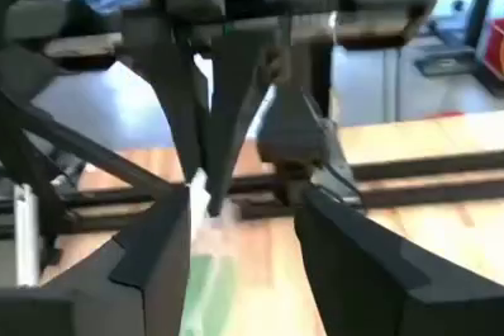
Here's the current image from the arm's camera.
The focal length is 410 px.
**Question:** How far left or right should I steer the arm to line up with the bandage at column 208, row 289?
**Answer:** 12 mm left

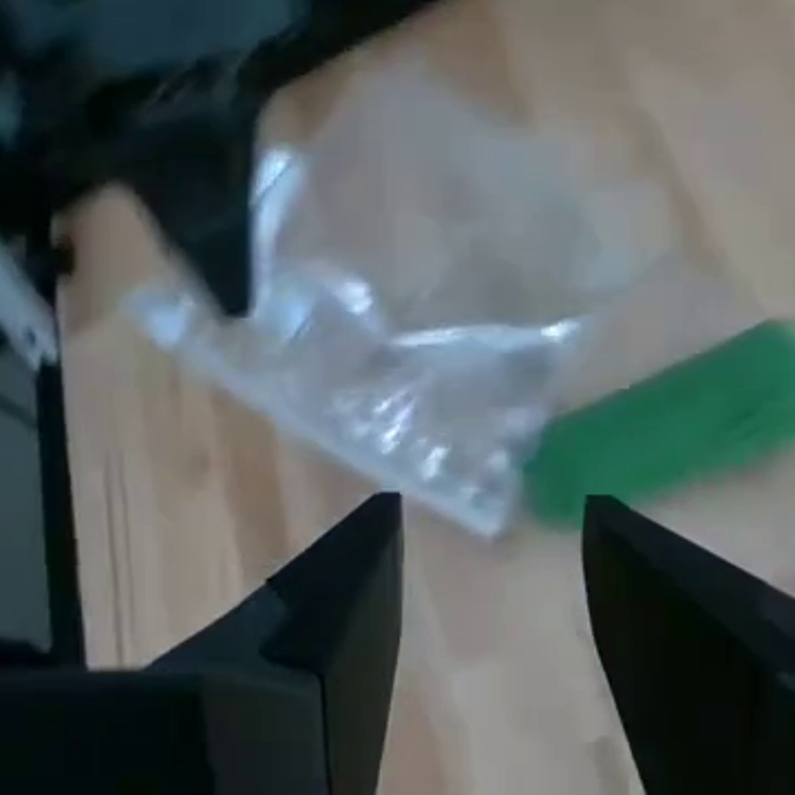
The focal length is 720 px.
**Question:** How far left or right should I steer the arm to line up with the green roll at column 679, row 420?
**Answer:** 89 mm right

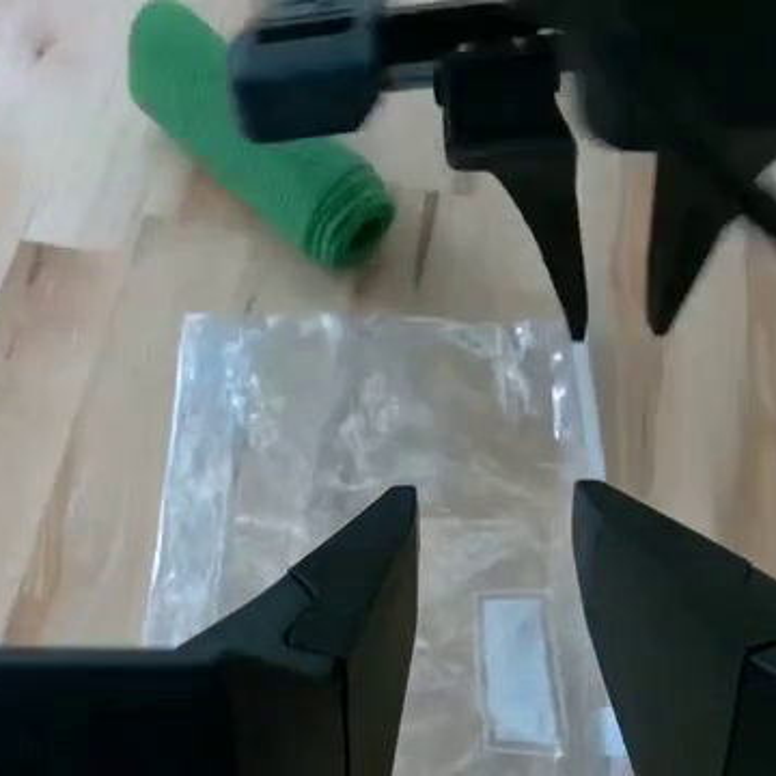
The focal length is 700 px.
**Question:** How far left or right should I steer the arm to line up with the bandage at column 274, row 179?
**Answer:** 70 mm left

